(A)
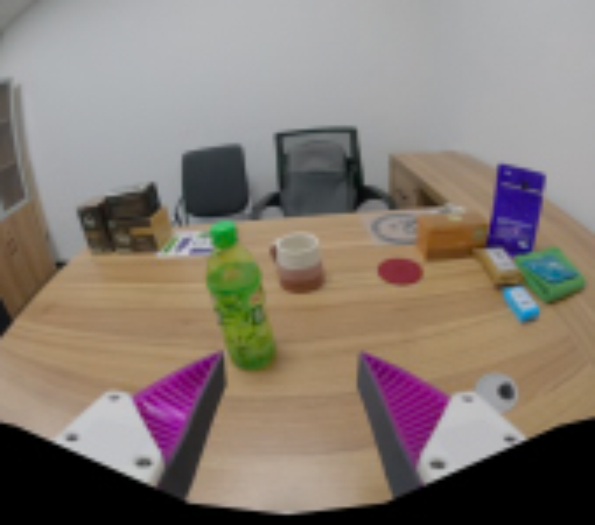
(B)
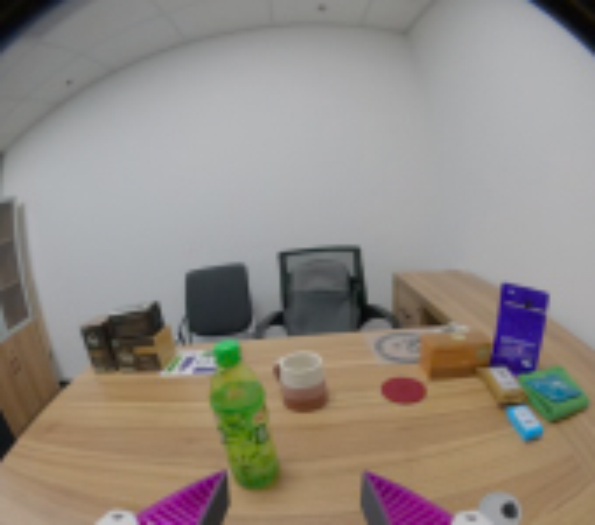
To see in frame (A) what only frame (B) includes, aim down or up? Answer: up
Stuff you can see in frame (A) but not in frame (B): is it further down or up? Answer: down
